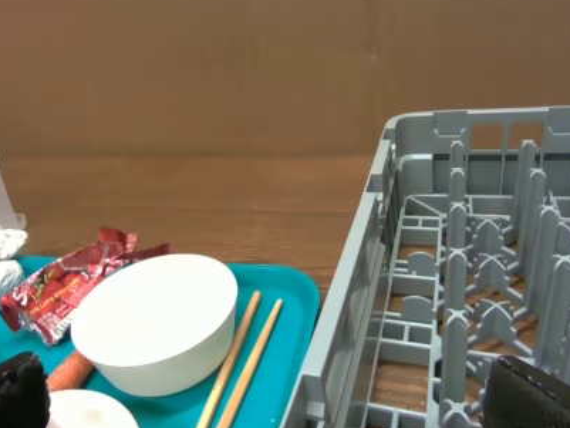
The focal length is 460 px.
Does the carrot at pixel (67, 377) lie left or right of the jaws? -> left
Does the bowl at pixel (152, 323) lie left or right of the jaws? -> left
Give the depth of the bowl at pixel (152, 323) relative to the camera. (in cm) Round it. Digits only. -> 33
